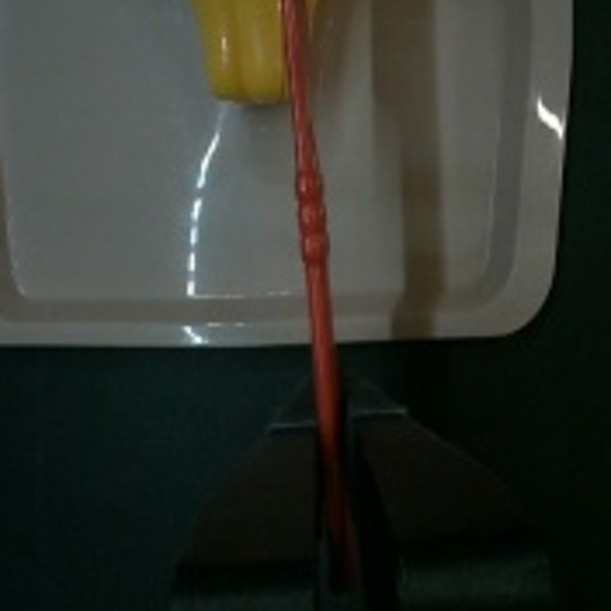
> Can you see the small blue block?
no
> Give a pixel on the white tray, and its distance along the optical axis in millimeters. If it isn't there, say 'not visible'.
(74, 286), 198 mm
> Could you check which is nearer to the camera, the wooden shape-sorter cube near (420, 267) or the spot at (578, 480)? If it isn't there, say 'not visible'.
not visible
